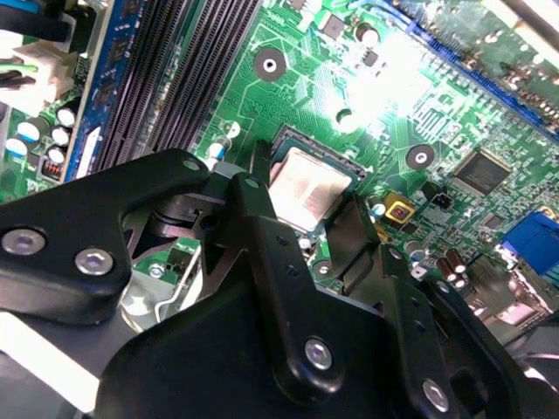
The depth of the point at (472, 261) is 18.1 cm.
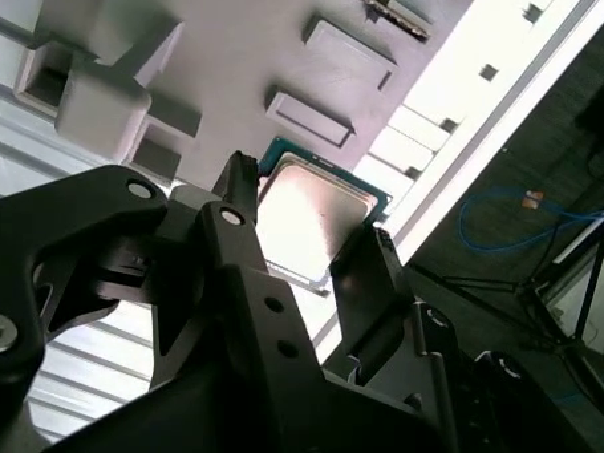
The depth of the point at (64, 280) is 9.0 cm.
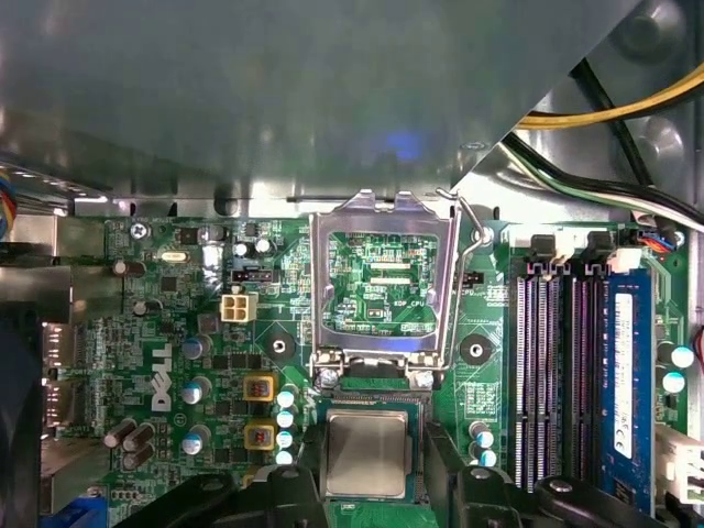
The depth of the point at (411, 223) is 14.4 cm.
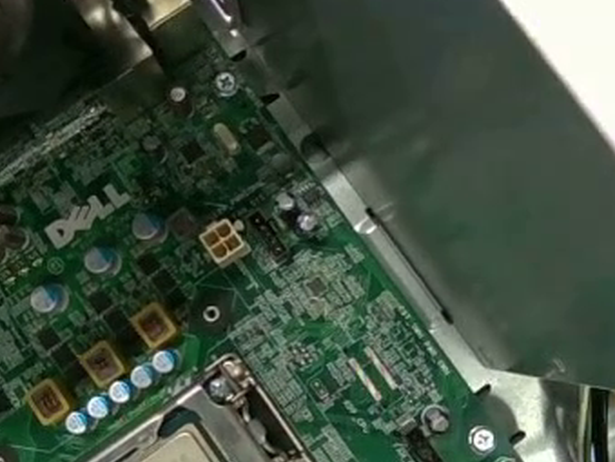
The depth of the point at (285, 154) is 21.9 cm.
